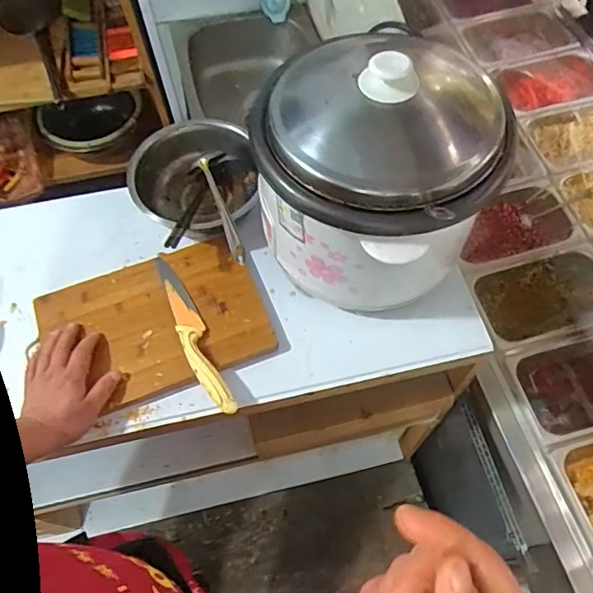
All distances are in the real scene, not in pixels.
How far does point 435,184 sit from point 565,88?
3.300 feet

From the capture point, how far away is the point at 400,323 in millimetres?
761

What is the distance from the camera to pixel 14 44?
1.398 metres

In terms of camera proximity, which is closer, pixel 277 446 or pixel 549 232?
pixel 277 446

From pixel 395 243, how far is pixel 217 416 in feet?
1.078

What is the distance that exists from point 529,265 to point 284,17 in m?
0.816

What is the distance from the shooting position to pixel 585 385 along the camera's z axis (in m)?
0.964

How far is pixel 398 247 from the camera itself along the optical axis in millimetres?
577

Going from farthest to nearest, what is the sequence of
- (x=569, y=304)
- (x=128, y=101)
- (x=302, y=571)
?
(x=128, y=101)
(x=302, y=571)
(x=569, y=304)

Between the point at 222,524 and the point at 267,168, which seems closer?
the point at 267,168

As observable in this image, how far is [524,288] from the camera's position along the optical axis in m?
1.031

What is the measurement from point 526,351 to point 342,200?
0.548 metres

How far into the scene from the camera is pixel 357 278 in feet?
2.169

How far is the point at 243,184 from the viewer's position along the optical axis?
0.864 meters

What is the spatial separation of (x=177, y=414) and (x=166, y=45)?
0.968m

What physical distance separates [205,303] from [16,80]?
909mm

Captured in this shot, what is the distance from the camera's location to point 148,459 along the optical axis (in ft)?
3.164

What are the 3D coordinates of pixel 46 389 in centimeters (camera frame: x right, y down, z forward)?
(-30.1, 11.1, 65.4)

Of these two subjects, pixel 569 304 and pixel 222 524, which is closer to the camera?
pixel 569 304

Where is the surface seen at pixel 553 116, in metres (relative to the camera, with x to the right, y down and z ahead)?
(0.575, -0.403, 1.219)

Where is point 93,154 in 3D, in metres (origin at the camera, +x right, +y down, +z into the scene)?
(-0.596, -0.417, 1.596)

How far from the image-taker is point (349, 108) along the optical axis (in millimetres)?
591

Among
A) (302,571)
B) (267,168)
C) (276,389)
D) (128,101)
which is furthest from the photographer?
(128,101)
